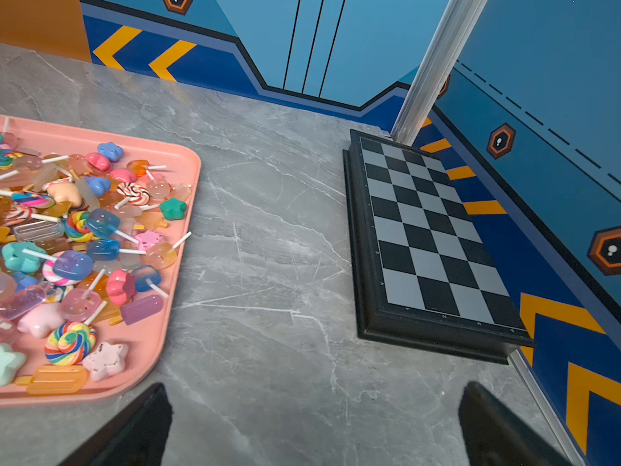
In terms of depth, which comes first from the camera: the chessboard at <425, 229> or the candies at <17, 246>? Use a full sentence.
Looking at the chessboard at <425, 229> and the candies at <17, 246>, what sits nearer the lens is the candies.
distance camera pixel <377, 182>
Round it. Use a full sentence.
The estimated depth of pixel <377, 182> from the camera is 38 centimetres.
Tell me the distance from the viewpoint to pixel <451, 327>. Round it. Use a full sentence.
The range from the camera to pixel <451, 327> is 25 centimetres.
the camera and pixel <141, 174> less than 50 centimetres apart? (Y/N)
Y
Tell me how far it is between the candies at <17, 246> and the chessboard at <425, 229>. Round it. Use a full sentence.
The estimated distance from the chessboard at <425, 229> to the candies at <17, 246> is 36 centimetres.
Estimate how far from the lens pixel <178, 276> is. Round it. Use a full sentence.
The camera sees pixel <178, 276> at a depth of 26 centimetres.
